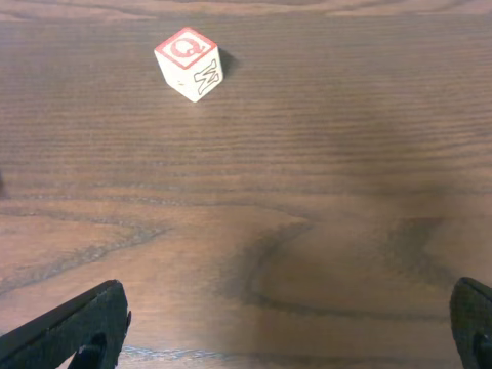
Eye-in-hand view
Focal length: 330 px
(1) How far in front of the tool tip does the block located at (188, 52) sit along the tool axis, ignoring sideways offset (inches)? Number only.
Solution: 6.1
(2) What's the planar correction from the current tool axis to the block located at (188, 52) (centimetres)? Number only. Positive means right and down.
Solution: (-6.2, -5.9)
